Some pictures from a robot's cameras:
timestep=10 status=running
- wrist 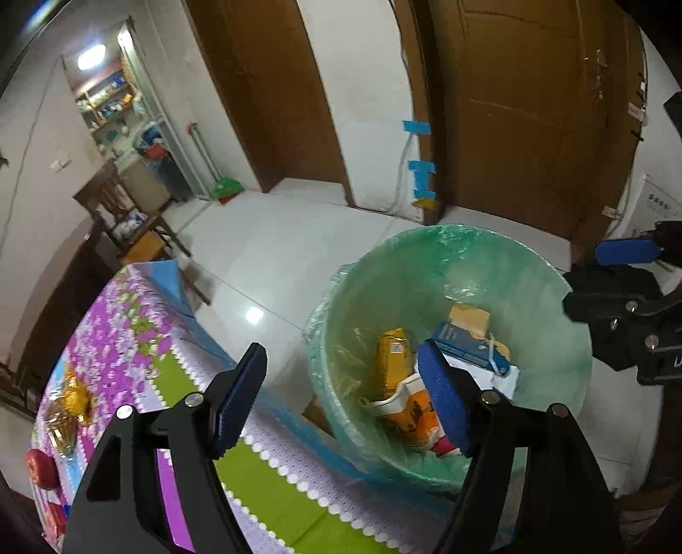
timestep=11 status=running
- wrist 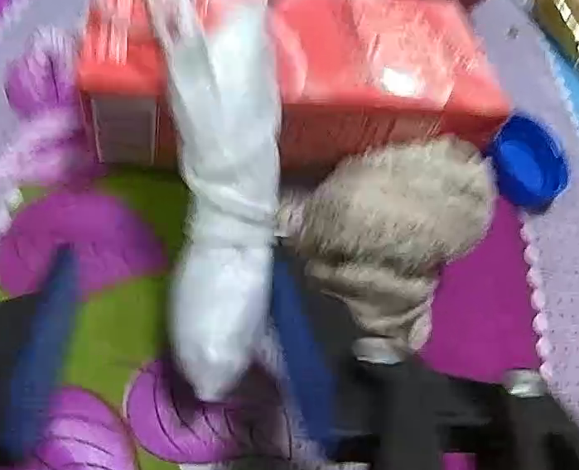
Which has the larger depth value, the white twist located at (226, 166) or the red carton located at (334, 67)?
The red carton.
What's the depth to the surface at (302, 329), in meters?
~0.09 m.
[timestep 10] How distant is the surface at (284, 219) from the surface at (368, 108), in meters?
~0.96 m.
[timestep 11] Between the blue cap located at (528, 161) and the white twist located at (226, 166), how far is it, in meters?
~0.15 m.
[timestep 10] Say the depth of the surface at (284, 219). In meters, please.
~1.74 m.
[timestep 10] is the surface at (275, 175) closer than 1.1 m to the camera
No.
